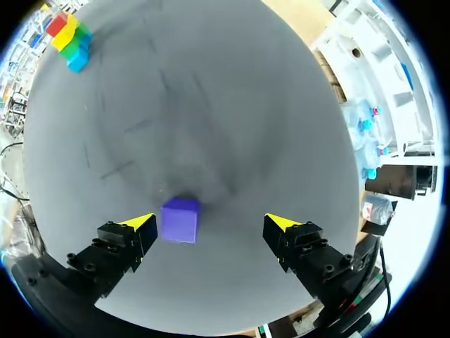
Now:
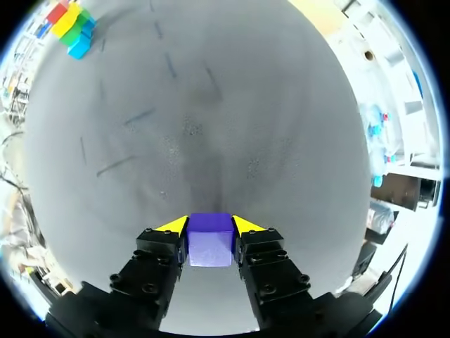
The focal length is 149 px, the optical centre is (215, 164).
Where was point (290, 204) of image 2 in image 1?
[278, 198]
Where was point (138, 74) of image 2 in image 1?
[134, 86]
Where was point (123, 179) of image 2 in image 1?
[125, 183]
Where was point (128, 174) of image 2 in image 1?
[129, 177]
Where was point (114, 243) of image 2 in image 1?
hidden
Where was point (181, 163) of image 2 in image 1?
[177, 165]
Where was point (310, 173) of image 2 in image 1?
[295, 169]
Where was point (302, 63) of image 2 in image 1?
[285, 68]
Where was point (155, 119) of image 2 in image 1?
[152, 127]
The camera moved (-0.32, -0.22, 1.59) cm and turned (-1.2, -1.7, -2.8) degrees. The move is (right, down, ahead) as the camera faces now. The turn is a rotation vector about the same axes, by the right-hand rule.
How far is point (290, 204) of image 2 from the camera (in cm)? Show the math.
In image 1: (278, 198)
Lens distortion: too large to triangulate
Estimated depth: about 12.3 cm
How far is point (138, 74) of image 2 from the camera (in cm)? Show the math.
In image 1: (134, 86)
Lens distortion: too large to triangulate
Estimated depth: about 11.6 cm
